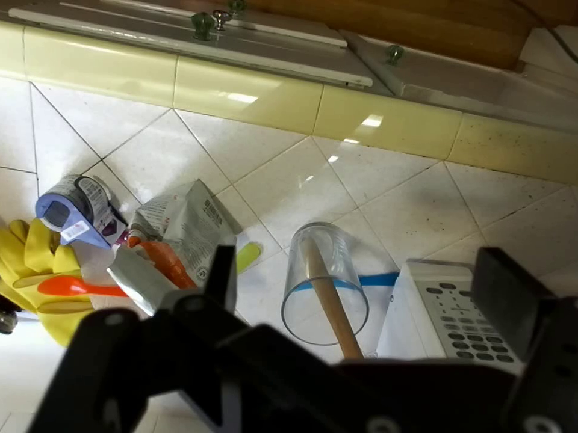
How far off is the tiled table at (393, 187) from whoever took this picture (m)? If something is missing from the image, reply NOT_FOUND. 0.522 m
